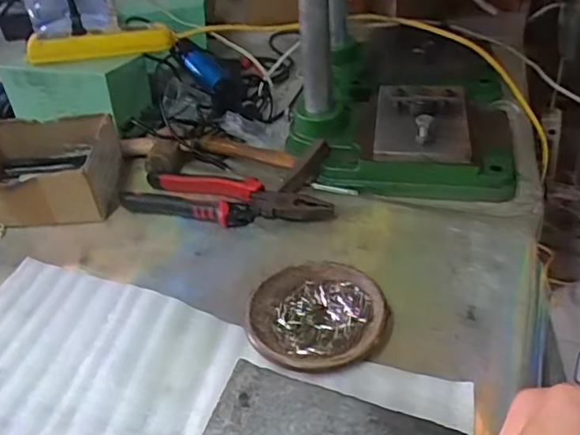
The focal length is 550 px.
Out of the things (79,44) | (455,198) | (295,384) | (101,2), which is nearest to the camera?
(295,384)

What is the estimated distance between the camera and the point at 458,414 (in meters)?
0.39

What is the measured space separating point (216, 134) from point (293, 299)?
0.968ft

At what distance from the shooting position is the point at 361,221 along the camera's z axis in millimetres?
556

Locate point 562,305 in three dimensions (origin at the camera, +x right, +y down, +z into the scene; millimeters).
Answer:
(516, 167, 1053)

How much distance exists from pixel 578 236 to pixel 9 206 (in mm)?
1144

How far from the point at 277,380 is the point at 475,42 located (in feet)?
1.98

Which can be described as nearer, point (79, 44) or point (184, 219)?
point (184, 219)

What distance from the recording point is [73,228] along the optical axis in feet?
1.93

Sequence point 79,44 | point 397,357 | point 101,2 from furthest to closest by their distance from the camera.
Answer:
point 101,2 > point 79,44 > point 397,357

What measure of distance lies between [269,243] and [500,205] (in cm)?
24.7

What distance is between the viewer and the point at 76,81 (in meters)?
0.68

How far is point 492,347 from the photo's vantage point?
0.44 meters

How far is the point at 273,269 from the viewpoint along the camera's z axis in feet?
1.69

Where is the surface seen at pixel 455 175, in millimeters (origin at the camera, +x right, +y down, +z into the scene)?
(174, -44, 583)

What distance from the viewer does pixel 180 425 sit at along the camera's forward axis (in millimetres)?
400

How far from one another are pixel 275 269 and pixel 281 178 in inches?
6.21

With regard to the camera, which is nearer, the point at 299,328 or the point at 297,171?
the point at 299,328

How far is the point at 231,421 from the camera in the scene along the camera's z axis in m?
0.34

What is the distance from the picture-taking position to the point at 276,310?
0.47 metres

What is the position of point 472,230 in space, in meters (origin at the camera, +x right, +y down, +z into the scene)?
(0.177, 0.013, 0.539)

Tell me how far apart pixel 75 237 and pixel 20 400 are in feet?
0.64

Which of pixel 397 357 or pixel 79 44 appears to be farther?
pixel 79 44
